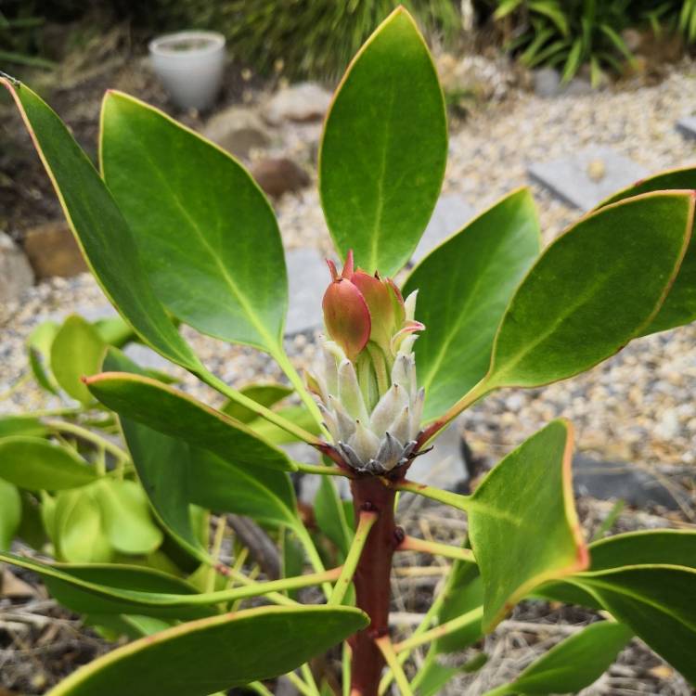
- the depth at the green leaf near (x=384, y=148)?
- About 480 millimetres.
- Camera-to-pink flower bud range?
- About 435 millimetres.
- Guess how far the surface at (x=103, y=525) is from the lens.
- About 565 millimetres.
